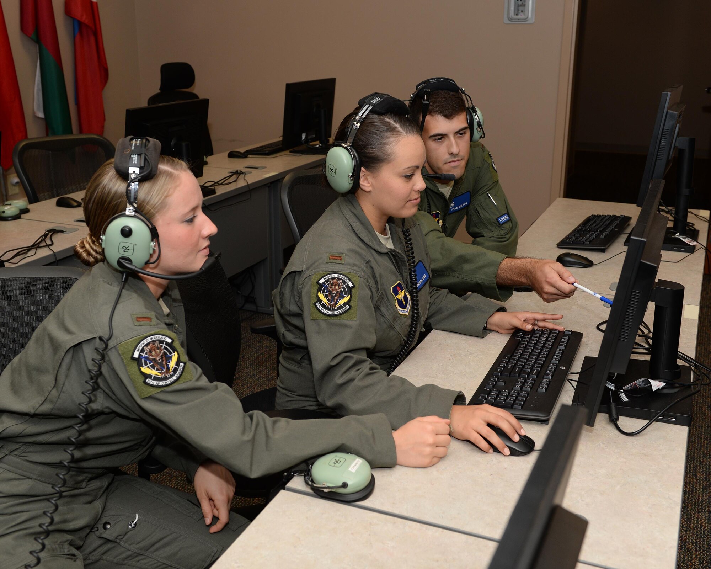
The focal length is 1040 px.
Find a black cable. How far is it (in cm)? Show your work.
Position in the image: (413, 301)
Edge pixels: (389, 375), (403, 219)
Size in pixels = √((403 - 389)² + (375 - 219)²) = 157 px
Physical size ≈ 31.4 cm
Distance from the camera = focal length · physical size / size in pixels = 1040 · 31.4 / 157 = 208.0 cm
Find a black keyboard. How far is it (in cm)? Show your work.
Position in the image: (529, 372)
Edge pixels: (494, 405), (572, 331)
Size in pixels = √((572 - 494)² + (405 - 331)²) = 108 px
Physical size ≈ 19.4 cm
Distance from the camera = focal length · physical size / size in pixels = 1040 · 19.4 / 108 = 186.8 cm
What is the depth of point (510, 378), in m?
1.852
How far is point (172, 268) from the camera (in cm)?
169.5
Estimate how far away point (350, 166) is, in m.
1.930
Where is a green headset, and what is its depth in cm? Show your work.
Position in the image: (132, 222)
Edge pixels: (125, 270), (139, 138)
Size in pixels = √((139 - 125)² + (270 - 138)²) = 133 px
Physical size ≈ 20.5 cm
Distance from the camera = focal length · physical size / size in pixels = 1040 · 20.5 / 133 = 160.3 cm
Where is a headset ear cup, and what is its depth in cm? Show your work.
Position in the image: (127, 241)
Edge pixels: (103, 231), (152, 251)
Size in pixels = √((152 - 103)² + (251 - 231)²) = 53 px
Physical size ≈ 8.0 cm
Distance from the camera = focal length · physical size / size in pixels = 1040 · 8.0 / 53 = 157.0 cm
